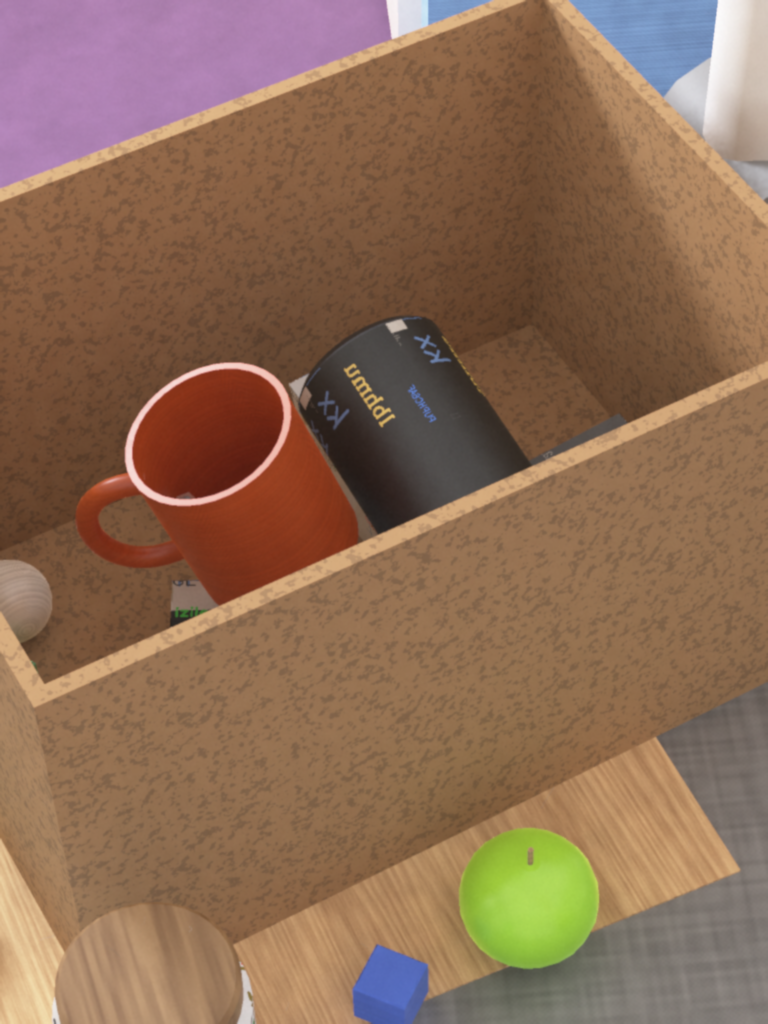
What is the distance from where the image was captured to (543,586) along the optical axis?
42.00 inches

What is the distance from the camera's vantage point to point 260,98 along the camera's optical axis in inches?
45.76

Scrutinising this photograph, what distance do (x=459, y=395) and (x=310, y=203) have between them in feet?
0.445

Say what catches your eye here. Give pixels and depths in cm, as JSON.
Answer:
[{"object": "mug", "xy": [211, 457], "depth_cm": 114.6}, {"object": "can", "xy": [405, 421], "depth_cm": 113.9}]

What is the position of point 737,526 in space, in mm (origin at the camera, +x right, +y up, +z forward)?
(150, -6, 1112)

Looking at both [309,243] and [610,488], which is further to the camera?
[309,243]

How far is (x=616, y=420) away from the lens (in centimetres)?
124.2

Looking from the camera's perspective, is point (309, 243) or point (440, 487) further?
point (309, 243)

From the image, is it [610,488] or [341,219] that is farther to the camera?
[341,219]

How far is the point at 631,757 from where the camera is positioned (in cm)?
119.5

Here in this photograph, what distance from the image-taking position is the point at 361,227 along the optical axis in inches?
49.27

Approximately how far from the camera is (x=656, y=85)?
2737mm

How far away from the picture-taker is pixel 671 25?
2.677 metres

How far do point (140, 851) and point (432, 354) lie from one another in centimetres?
26.3

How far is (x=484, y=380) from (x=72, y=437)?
0.225m

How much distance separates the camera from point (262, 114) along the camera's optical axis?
1167mm

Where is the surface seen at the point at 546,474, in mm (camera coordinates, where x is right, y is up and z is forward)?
(63, 15, 1015)

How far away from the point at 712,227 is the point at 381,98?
0.548 feet
